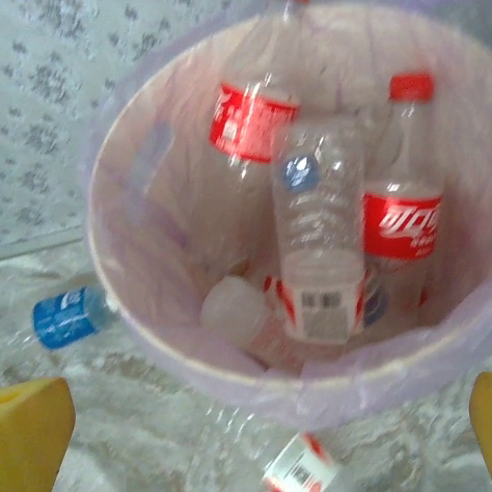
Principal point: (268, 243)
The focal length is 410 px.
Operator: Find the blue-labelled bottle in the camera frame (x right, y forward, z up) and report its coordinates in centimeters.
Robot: [-24.2, 49.3, -8.9]
